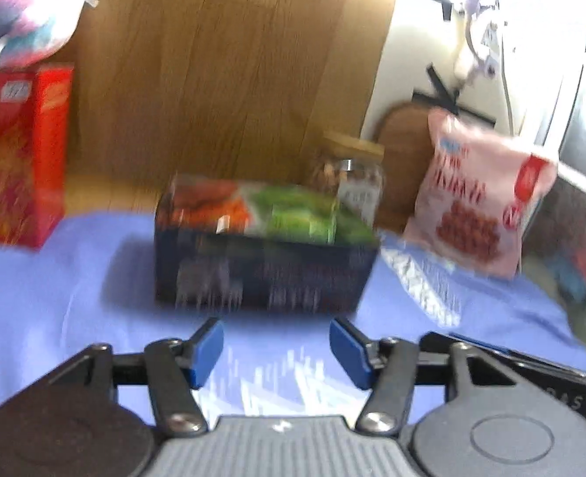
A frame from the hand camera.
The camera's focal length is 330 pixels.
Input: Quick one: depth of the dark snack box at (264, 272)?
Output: About 28.2 cm from the camera.
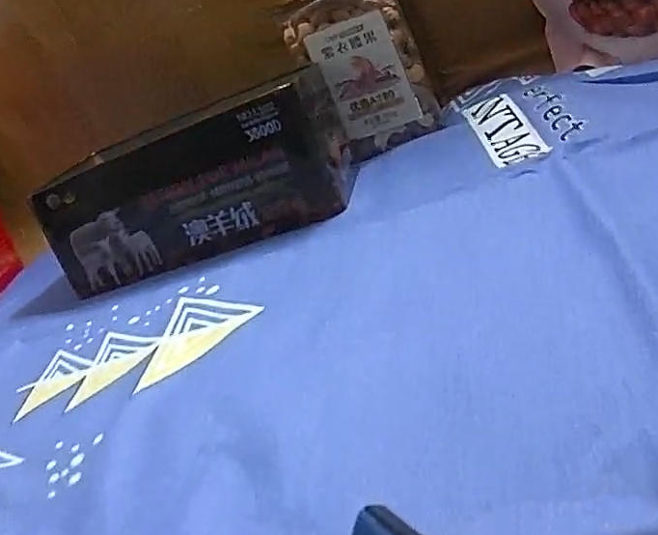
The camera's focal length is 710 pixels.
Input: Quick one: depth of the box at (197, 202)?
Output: About 45.1 cm from the camera.
